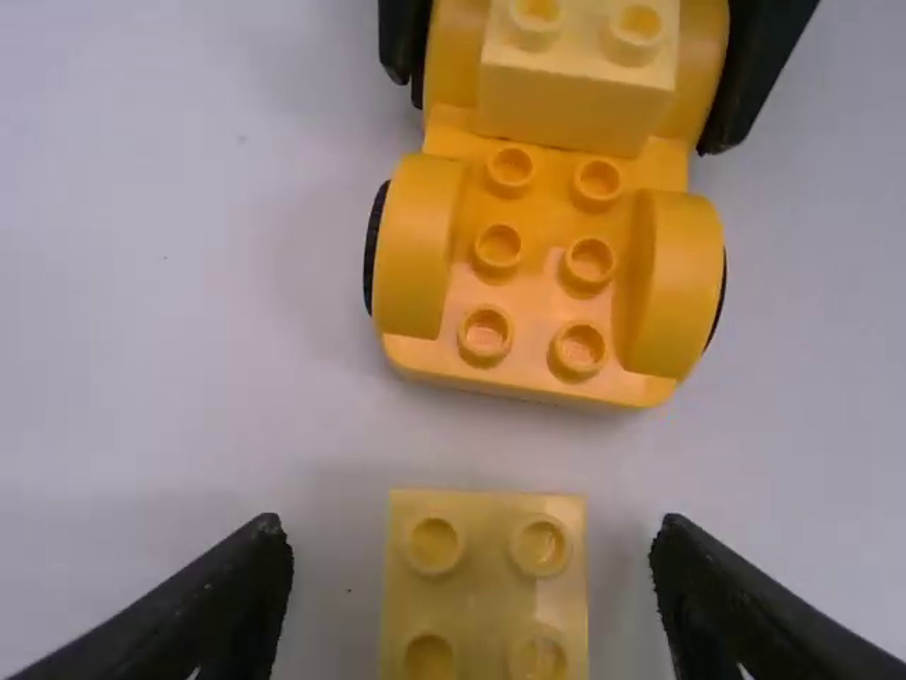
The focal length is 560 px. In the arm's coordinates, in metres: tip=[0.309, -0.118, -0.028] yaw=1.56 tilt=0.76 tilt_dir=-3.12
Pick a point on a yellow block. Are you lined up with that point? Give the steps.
Yellow block: at (486, 601)
Spot straight below the gripper: (467, 545)
Error right in the image ≈ 0.003 m
Error up in the image ≈ -0.008 m
Image right, in the arm's axes = (cos(yaw), sin(yaw)) = (cos(1.56), sin(1.56)) = (0.011, 1.000)
Image up, in the arm's axes = (-sin(yaw), cos(yaw)) = (-1.000, 0.011)
Move = error right · image right + error up · image up = 0.003 · (0.011, 1.000) + (-0.008) · (-1.000, 0.011) = (0.008, 0.003) m
New position = tip + move = (0.309, -0.118) + (0.008, 0.003) = (0.317, -0.115) m
Length of the move = √(0.008² + 0.003²) = 0.009 m
Lined up (within 0.02 m)? 0.009 < 0.02, so yes
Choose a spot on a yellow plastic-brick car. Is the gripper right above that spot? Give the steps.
Yellow plastic-brick car: at (545, 258)
Spot straight below the gripper: (467, 545)
Error right in the image ≈ 0.015 m
Error up in the image ≈ 0.049 m
Image right, in the arm's axes = (cos(yaw), sin(yaw)) = (cos(1.56), sin(1.56)) = (0.011, 1.000)
Image up, in the arm's axes = (-sin(yaw), cos(yaw)) = (-1.000, 0.011)
Move = error right · image right + error up · image up = 0.015 · (0.011, 1.000) + 0.049 · (-1.000, 0.011) = (-0.049, 0.016) m
New position = tip + move = (0.309, -0.118) + (-0.049, 0.016) = (0.260, -0.102) m
Length of the move = √((-0.049)² + 0.016²) = 0.052 m
Lined up (within 0.02 m)? 0.052 ≥ 0.02, so no
